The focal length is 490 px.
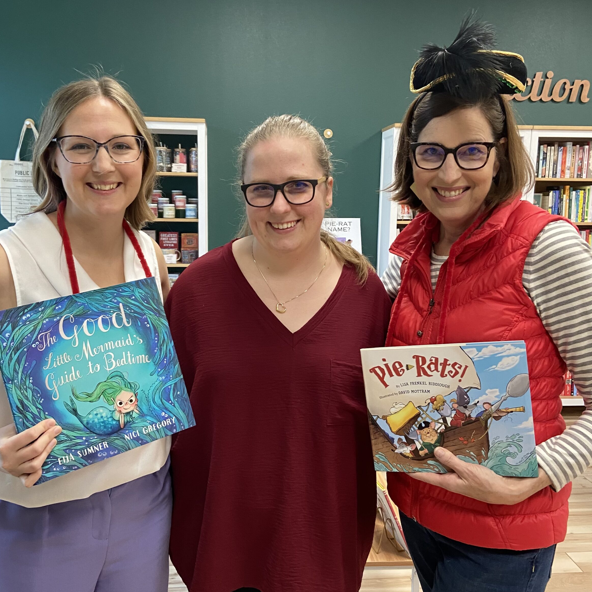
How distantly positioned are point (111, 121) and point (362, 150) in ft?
12.6

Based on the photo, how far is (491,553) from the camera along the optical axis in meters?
1.07

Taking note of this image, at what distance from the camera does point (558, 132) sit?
167 inches

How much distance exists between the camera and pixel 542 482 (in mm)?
1019

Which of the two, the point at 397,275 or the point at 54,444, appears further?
the point at 397,275

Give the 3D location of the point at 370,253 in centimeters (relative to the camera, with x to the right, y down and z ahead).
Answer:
(73, -42, 482)

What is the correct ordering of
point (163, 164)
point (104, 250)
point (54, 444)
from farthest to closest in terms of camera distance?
point (163, 164)
point (104, 250)
point (54, 444)

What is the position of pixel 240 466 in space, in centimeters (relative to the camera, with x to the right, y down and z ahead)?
(-14, 42, 121)

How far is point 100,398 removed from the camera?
1.01 meters

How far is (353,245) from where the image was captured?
4.59 meters

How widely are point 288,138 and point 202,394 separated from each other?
0.68 meters

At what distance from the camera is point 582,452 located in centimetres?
101

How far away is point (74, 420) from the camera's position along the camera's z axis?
981mm

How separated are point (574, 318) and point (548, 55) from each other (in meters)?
4.81

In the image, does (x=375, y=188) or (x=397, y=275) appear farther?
(x=375, y=188)

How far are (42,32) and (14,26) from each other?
0.83 feet

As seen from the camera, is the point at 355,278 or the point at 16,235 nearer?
the point at 16,235

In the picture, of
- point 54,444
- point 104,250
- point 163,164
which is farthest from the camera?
point 163,164

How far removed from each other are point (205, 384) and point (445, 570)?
2.34 feet

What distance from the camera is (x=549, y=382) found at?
3.47 ft

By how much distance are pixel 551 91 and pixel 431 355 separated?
15.9 feet

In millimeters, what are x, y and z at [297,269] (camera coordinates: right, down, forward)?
(5, -73, 1319)

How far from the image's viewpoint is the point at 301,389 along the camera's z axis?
1.18 meters
